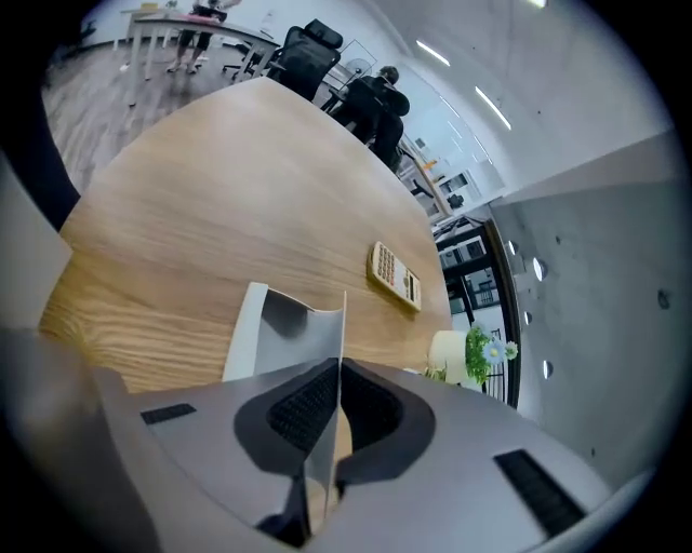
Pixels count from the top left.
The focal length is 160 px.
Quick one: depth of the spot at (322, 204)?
22.4 cm
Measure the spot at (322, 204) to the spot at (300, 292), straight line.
13.7 cm
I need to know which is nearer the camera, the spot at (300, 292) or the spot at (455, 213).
the spot at (300, 292)
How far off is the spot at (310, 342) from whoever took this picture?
14.8 cm
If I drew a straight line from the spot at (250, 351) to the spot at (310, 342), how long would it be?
5.5 cm
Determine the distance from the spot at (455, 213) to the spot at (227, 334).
541.7 cm
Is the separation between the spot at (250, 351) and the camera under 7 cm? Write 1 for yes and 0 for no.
0
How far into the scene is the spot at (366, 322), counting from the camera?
21.3 cm
